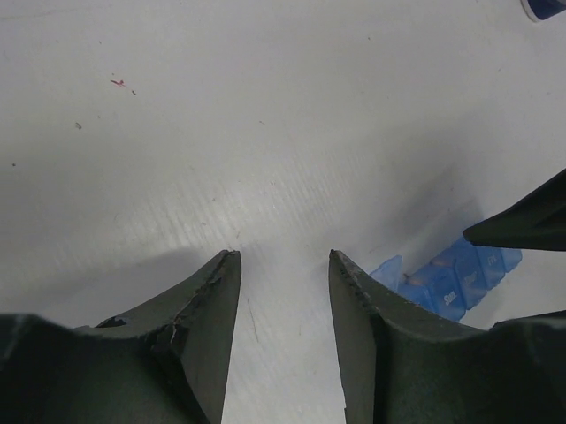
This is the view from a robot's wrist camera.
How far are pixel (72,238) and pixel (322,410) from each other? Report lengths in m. 0.165 m
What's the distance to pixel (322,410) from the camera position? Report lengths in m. 0.204 m
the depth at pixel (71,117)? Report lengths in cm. 14.9 cm
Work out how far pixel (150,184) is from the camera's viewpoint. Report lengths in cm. 16.3 cm
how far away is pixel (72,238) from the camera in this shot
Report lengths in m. 0.147 m
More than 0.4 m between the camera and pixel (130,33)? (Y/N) N
